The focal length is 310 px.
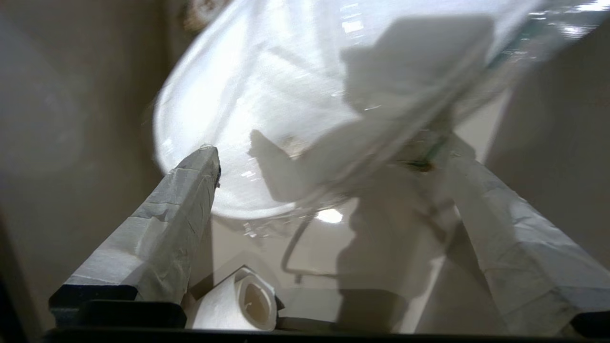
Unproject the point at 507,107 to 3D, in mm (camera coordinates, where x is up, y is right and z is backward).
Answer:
(49, 150, -227)

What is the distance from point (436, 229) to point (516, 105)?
123 mm

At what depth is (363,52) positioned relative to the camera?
5.70 inches

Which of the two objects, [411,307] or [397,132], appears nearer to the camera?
[397,132]

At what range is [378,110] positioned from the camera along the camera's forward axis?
154 millimetres

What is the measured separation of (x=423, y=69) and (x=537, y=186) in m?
0.119

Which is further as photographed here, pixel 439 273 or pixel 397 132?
pixel 439 273

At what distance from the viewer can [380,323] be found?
34.2cm

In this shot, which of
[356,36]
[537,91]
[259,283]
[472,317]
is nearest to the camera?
[356,36]

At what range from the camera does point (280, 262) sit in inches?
13.12

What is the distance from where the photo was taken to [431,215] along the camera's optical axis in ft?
0.908

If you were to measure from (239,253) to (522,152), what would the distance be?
27.5cm

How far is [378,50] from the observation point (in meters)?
0.143

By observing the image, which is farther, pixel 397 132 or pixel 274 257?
pixel 274 257

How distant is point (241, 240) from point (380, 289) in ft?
0.510

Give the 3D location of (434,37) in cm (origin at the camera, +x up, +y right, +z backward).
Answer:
(6.0, 5.7, -13.6)

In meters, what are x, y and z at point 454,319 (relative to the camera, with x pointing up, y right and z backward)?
(-0.138, 0.141, -0.289)

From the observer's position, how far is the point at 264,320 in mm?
322

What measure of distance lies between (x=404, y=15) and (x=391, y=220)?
7.54 inches

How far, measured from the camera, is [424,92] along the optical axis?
147 millimetres

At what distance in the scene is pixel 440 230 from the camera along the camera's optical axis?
28.3cm

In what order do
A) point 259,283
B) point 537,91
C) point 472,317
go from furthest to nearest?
1. point 259,283
2. point 472,317
3. point 537,91

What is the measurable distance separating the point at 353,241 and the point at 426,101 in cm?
18.5
